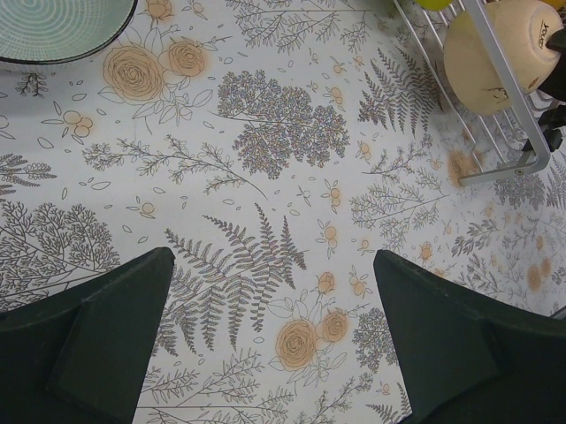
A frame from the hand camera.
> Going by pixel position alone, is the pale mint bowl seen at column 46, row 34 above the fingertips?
yes
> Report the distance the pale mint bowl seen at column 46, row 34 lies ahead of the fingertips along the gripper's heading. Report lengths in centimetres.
12.5
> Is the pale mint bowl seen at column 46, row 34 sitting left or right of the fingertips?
left
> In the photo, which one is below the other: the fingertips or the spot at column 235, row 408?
the spot at column 235, row 408
